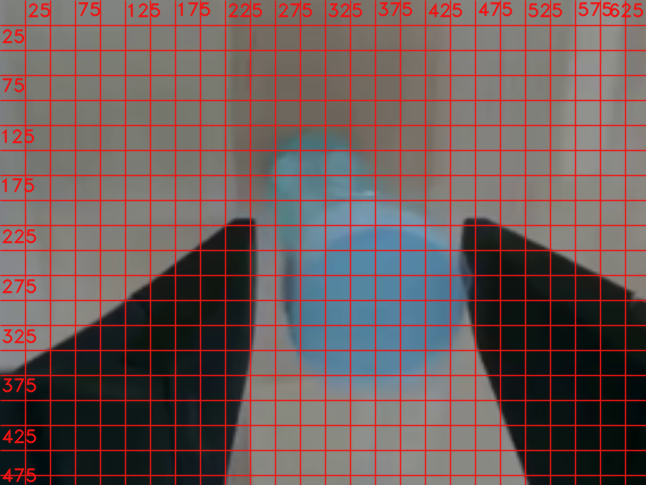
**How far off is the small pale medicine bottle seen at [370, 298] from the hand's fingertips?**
About 16 mm

